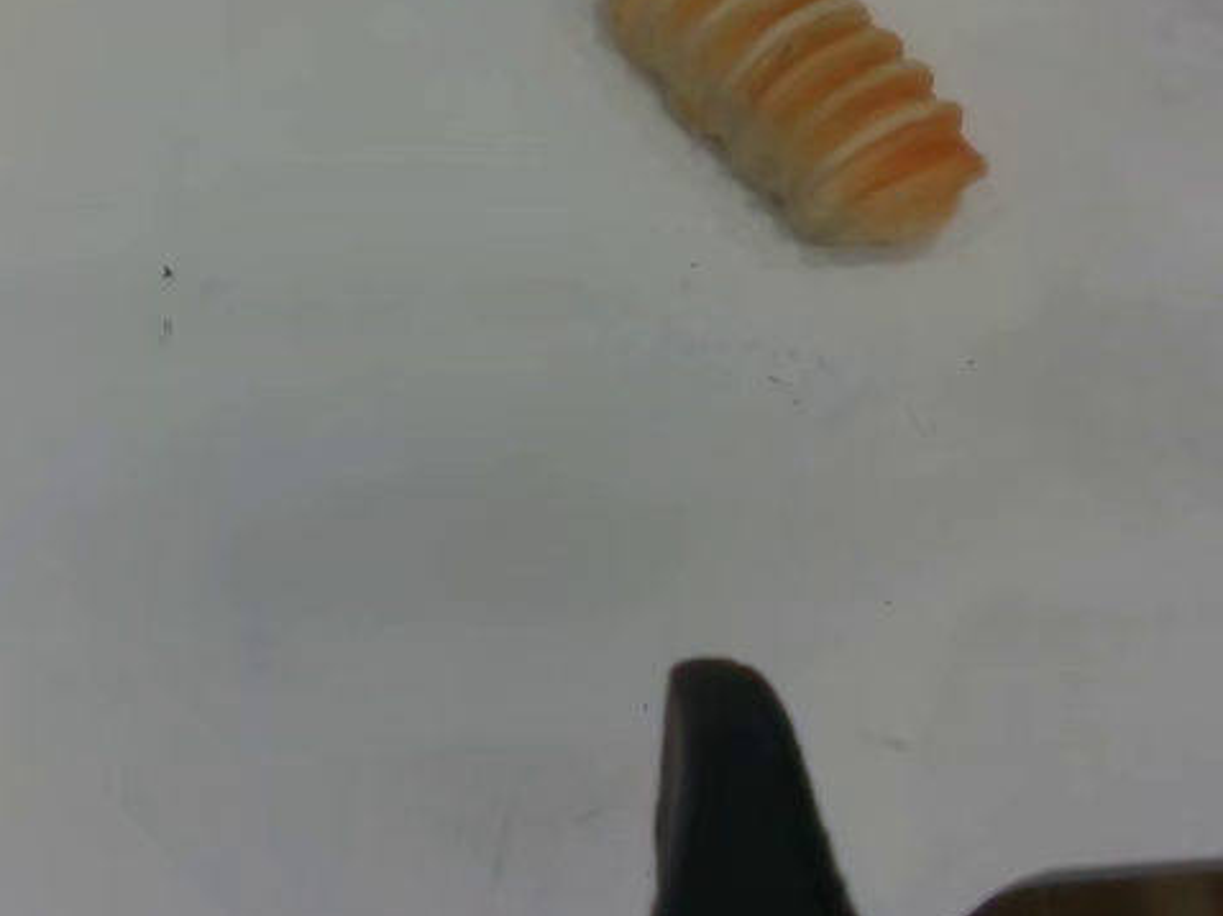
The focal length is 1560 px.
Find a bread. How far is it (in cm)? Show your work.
Pixel: (771, 62)
Edges: (715, 141), (856, 0)
Size in pixels = √((856 - 715)² + (141 - 0)²) = 199 px
Physical size ≈ 6.0 cm
Depth = focal length · physical size / size in pixels = 1560 · 6.0 / 199 = 47.0 cm
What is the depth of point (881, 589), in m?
0.446
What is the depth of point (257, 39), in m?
0.545
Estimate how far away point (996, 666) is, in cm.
43.5
